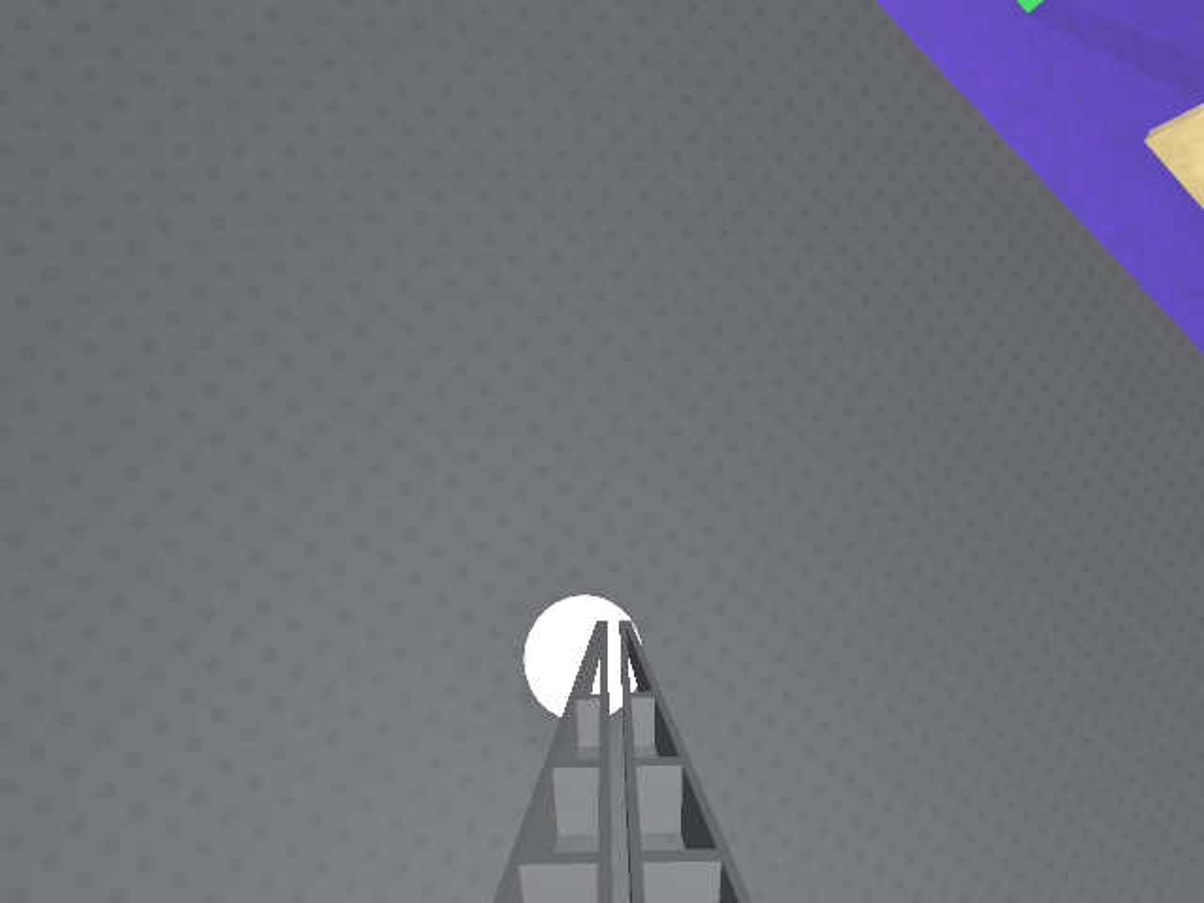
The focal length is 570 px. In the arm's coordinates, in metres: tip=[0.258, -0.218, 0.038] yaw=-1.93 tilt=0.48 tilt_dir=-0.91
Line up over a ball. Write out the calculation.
Ball: pixel (567, 646)
Going straight down, the gripper lands at: (559, 580)
Offset right in the picture: about -0.005 m
Offset up in the picture: about -0.013 m
Picture right, in the arm's axes = (cos(yaw), sin(yaw)) = (cos(-1.93), sin(-1.93)) = (-0.352, -0.936)
Picture up, in the arm's axes = (-sin(yaw), cos(yaw)) = (0.936, -0.352)
Move = offset right * picture right + offset up * picture up = -0.005 * (-0.352, -0.936) + (-0.013) * (0.936, -0.352) = (-0.010, 0.009) m
New position = tip + move = (0.258, -0.218) + (-0.010, 0.009) = (0.248, -0.209) m
Distance to move = sqrt((-0.010)^2 + 0.009^2) = 0.013 m
Lined up to begin with (within 0.02 m)? 0.013 < 0.02, so yes
